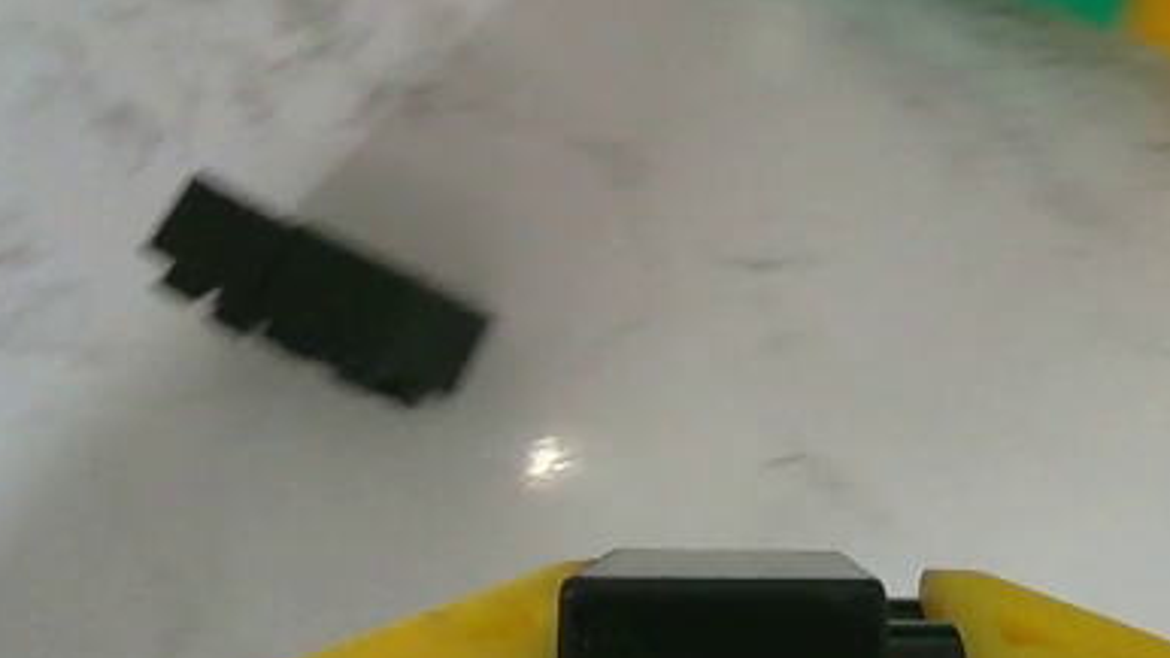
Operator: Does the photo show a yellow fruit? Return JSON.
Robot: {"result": false}
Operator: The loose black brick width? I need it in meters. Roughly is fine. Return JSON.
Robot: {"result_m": 0.02}
